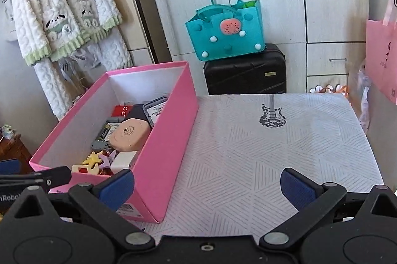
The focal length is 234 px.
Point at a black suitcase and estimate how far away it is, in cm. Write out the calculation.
Position in the image: (246, 72)
Edge pixels: (203, 70), (285, 68)
Apparent size = √((285 - 203)² + (70 - 68)²) = 82 px
Physical size ≈ 35.5 cm
Depth = focal length × physical size / apparent size = 234 × 35.5 / 82 = 101.3 cm
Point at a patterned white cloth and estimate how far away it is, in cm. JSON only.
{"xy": [272, 152], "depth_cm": 37.5}
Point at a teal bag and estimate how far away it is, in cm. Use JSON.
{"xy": [225, 26], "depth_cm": 86.7}
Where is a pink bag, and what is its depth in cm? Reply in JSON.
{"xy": [390, 58], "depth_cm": 64.4}
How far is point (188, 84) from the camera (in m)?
0.446
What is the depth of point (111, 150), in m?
0.426
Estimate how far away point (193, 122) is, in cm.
46.3
